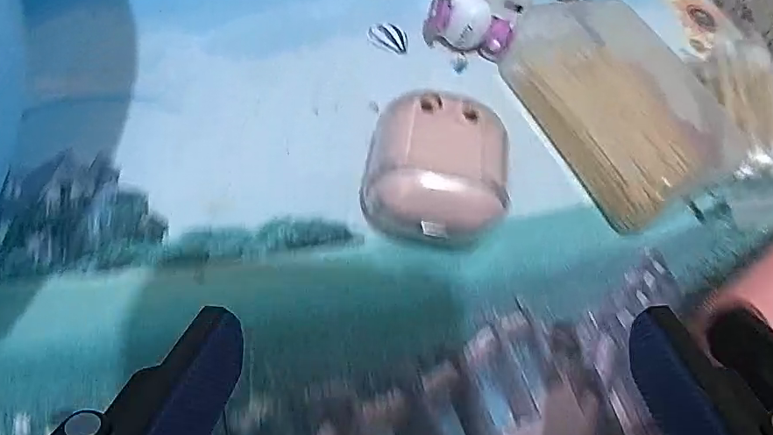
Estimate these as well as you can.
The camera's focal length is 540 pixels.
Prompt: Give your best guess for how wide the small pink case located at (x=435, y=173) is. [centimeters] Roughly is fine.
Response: Around 4 centimeters, I'd say.

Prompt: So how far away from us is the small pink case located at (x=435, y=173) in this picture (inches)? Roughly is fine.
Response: Around 6 inches.

